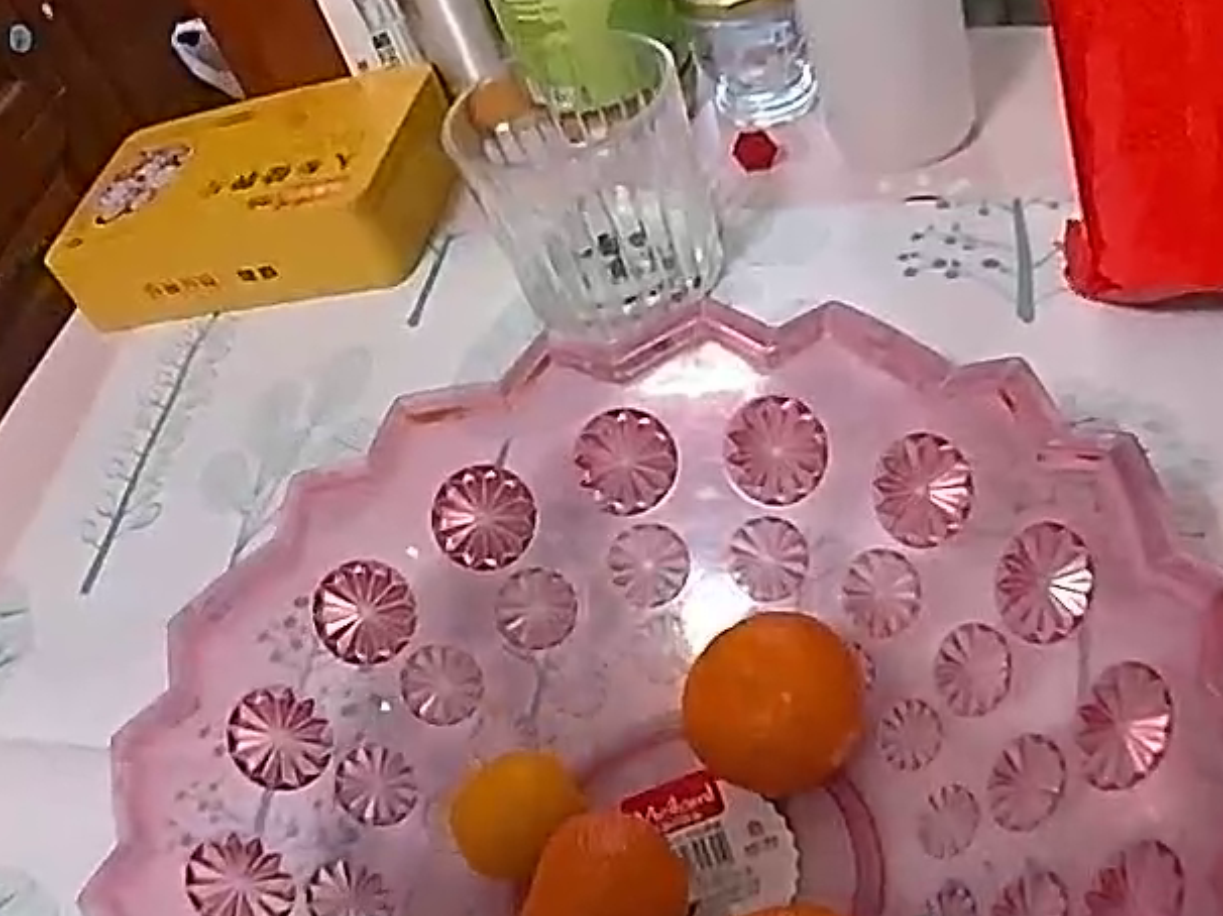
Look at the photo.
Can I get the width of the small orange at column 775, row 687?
4.4 centimeters
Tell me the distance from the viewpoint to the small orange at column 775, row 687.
29.9 centimeters
